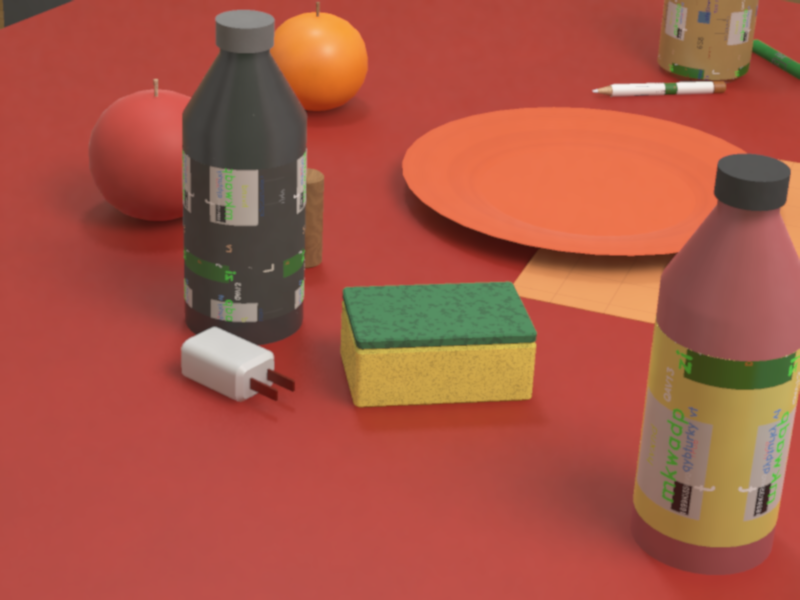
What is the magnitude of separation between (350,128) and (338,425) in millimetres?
403

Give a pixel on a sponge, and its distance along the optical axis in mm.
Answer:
[437,344], 874 mm

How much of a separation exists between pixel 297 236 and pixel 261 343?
0.202ft

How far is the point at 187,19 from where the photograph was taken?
1430 mm

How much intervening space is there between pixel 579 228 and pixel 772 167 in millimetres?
368

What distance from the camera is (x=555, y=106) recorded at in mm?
1286

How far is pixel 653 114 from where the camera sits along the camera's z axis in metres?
1.280

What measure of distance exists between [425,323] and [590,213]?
253mm

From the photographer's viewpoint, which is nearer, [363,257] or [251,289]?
[251,289]

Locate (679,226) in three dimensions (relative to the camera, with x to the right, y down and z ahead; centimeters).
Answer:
(17.4, -4.6, 108.7)

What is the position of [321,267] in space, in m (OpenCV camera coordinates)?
(-0.046, -0.019, 1.029)

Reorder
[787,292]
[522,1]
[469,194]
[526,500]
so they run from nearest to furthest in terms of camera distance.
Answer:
[787,292] < [526,500] < [469,194] < [522,1]

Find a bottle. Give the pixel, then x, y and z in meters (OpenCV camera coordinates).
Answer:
[722,381], at (0.134, 0.034, 0.727)

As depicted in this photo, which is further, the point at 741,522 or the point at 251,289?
the point at 251,289

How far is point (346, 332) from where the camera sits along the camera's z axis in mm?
906

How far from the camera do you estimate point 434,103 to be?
1281mm

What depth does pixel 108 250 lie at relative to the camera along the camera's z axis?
103.7cm

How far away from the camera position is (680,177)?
116.3cm

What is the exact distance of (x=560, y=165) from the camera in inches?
46.19
